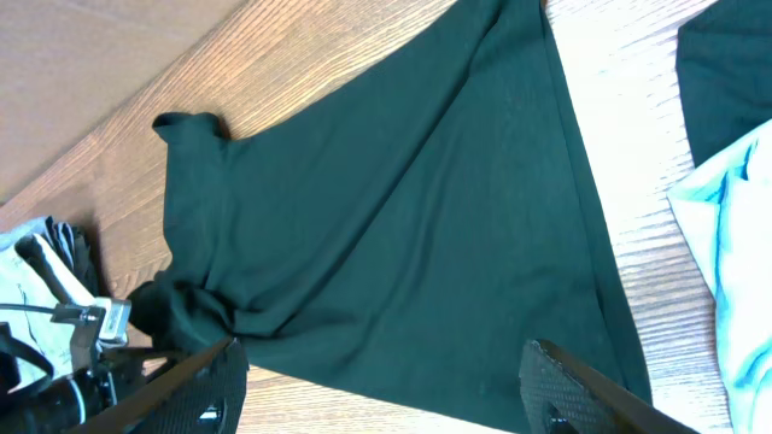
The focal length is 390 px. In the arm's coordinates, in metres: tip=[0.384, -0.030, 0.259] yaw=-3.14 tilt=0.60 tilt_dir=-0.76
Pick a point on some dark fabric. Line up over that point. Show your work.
Dark fabric: at (384, 230)
Going straight down, the gripper lands at: (522, 249)
Gap right in the image ≈ -0.133 m
Gap up in the image ≈ 0.011 m
Image right, in the arm's axes = (cos(yaw), sin(yaw)) = (cos(-3.14), sin(-3.14)) = (-1.000, -0.002)
Image up, in the arm's axes = (-sin(yaw), cos(yaw)) = (0.002, -1.000)
Move = gap right · image right + gap up · image up = -0.133 · (-1.000, -0.002) + 0.011 · (0.002, -1.000) = (0.133, -0.011) m
Target = tip + move = (0.384, -0.030) + (0.133, -0.011) = (0.517, -0.041) m
Length of the move = √(0.133² + (-0.011)²) = 0.133 m
Lined up already (within 0.02 m)? 0.133 ≥ 0.02, so no
